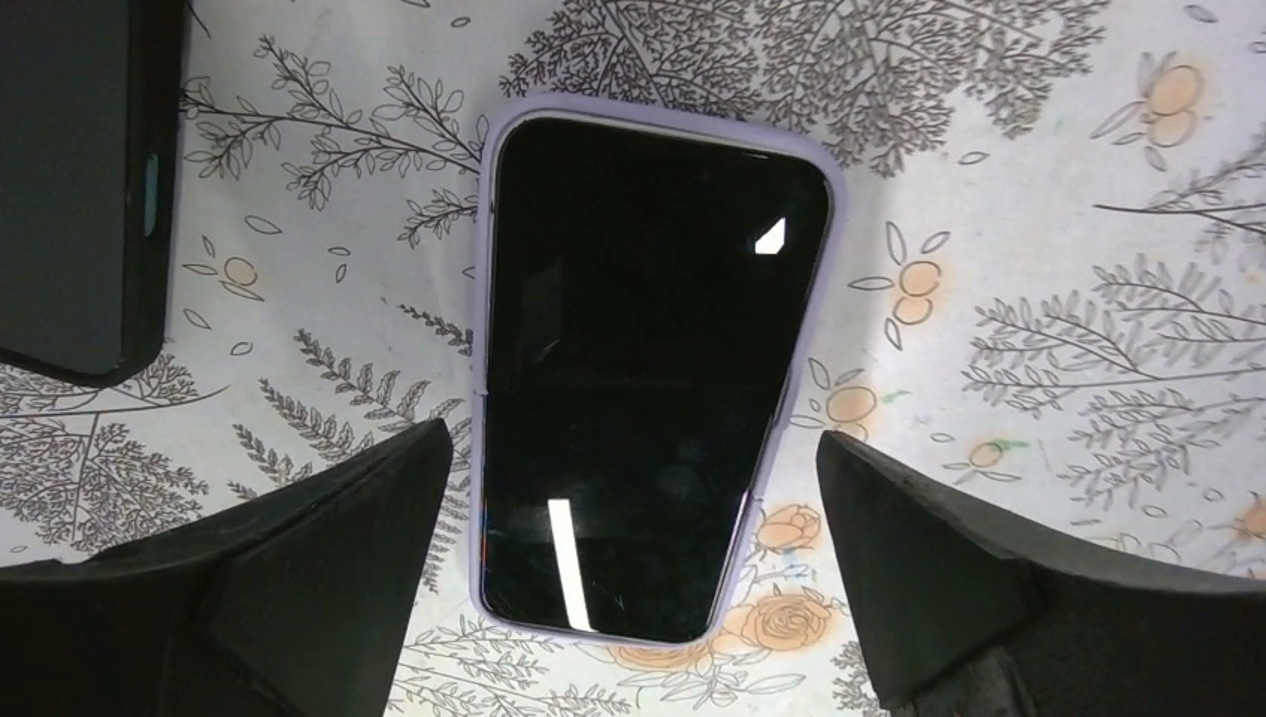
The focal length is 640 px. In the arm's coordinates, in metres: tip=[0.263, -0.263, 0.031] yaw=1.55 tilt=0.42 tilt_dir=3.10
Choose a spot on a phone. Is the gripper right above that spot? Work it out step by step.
Phone: at (642, 359)
Spot straight below the gripper: (626, 428)
Gap right in the image ≈ 0.004 m
Gap up in the image ≈ 0.019 m
Image right, in the arm's axes = (cos(yaw), sin(yaw)) = (cos(1.55), sin(1.55)) = (0.021, 1.000)
Image up, in the arm's axes = (-sin(yaw), cos(yaw)) = (-1.000, 0.021)
Move = gap right × image right + gap up × image up = 0.004 × (0.021, 1.000) + 0.019 × (-1.000, 0.021) = (-0.019, 0.004) m
New position = tip + move = (0.263, -0.263) + (-0.019, 0.004) = (0.244, -0.259) m
Length of the move = √((-0.019)² + 0.004²) = 0.019 m
Lined up (within 0.02 m)? 0.019 < 0.02, so yes
